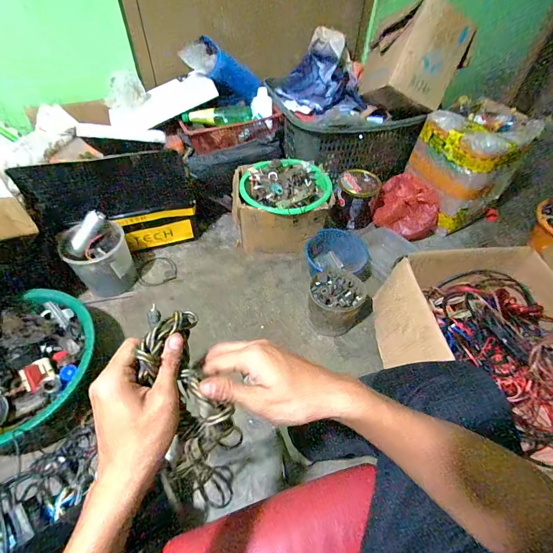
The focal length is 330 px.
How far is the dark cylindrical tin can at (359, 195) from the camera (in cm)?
118.4
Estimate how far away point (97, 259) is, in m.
0.869
